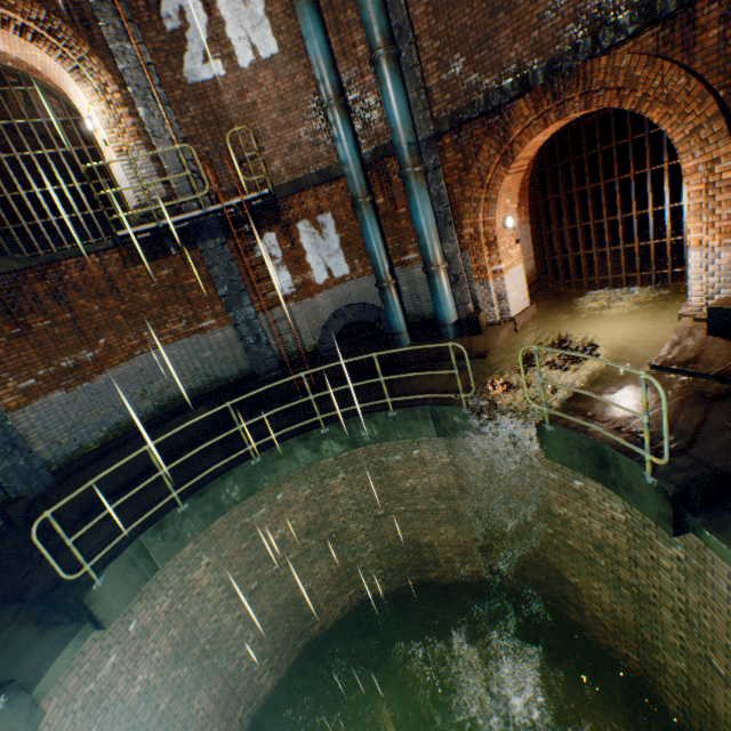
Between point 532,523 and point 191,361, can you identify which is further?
point 191,361

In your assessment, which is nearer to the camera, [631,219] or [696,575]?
[696,575]

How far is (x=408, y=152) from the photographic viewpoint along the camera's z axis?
304 inches

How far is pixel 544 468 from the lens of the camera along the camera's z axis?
6.15 m

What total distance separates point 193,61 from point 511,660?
16350 mm

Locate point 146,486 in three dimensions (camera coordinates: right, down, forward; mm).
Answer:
(-4385, 2416, 7328)

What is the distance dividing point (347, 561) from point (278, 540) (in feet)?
6.40

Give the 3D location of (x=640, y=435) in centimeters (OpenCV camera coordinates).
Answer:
(336, 86, 447)

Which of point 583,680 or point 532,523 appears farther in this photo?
point 583,680

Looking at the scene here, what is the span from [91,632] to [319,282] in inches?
316

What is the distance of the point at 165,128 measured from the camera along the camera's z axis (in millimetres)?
8156

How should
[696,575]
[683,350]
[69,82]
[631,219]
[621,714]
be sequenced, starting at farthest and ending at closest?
[631,219] → [69,82] → [621,714] → [683,350] → [696,575]

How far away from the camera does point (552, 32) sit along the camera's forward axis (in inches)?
239

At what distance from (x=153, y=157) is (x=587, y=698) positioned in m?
15.6

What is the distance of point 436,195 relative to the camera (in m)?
8.20

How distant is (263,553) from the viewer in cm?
776

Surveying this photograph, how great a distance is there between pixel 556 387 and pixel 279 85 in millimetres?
8828

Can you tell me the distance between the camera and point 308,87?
8.27 m

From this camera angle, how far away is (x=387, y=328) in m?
9.95

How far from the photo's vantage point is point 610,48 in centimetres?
562

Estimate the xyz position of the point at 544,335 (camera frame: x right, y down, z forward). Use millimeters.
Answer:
(4100, -694, 8383)

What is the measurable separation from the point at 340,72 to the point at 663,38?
584cm

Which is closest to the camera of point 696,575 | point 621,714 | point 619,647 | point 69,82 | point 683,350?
point 696,575
